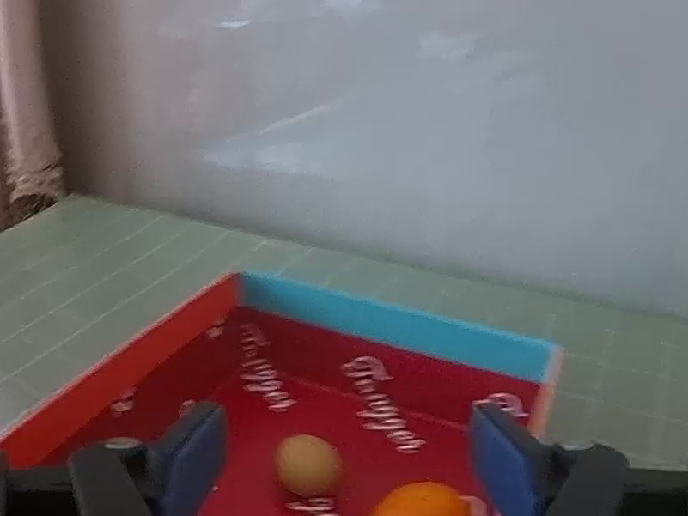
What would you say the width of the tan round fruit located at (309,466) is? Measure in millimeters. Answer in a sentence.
The tan round fruit located at (309,466) measures 28 millimeters across.
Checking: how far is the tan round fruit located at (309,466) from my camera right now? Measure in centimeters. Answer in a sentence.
Seen from the camera, the tan round fruit located at (309,466) lies at a depth of 25.8 centimeters.
